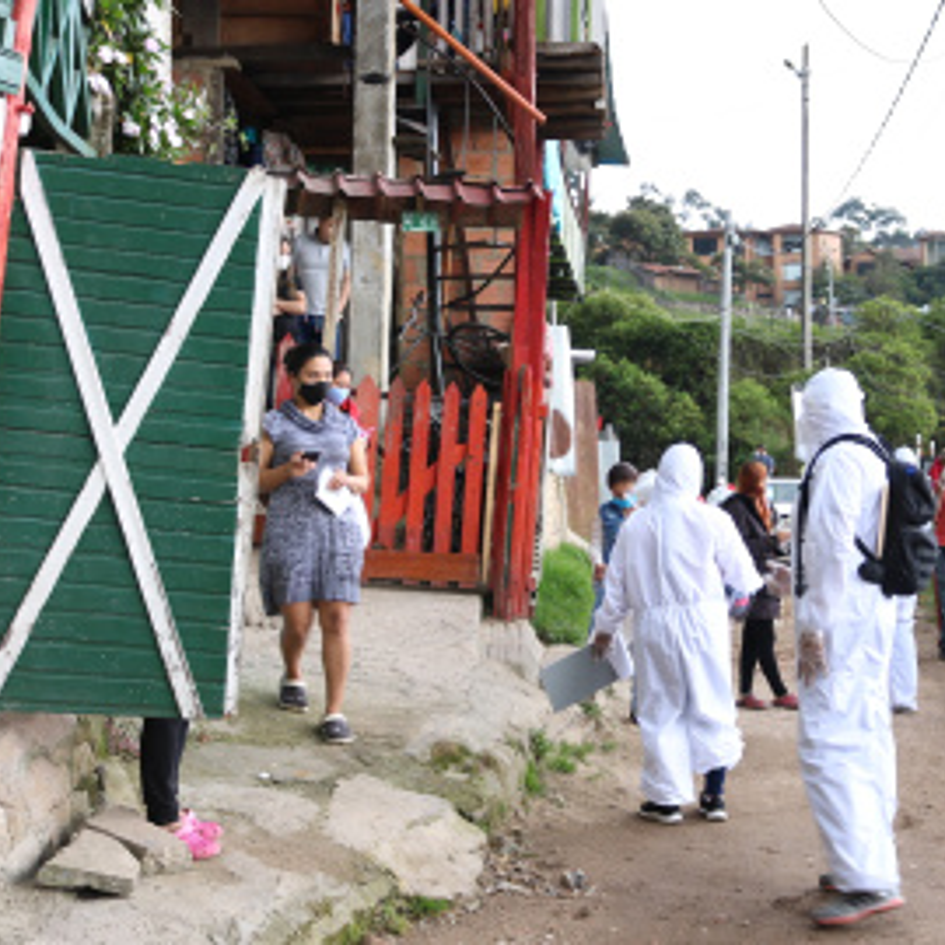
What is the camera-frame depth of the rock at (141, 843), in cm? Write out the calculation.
Edge pixels: (105, 809), (181, 870)
Physical span parallel to the image plane ≈ 29.3 cm
Apparent span = √((181 - 105)² + (870 - 809)²) = 97 px
Focal length ≈ 1400 px
Distance = focal length × physical span / apparent span = 1400 × 29.3 / 97 = 422.9 cm
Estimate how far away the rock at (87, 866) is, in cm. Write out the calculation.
Edge pixels: (40, 865), (141, 877)
Physical span parallel to the image plane ≈ 28.7 cm
Apparent span = √((141 - 40)² + (877 - 865)²) = 102 px
Distance = focal length × physical span / apparent span = 1400 × 28.7 / 102 = 393.9 cm
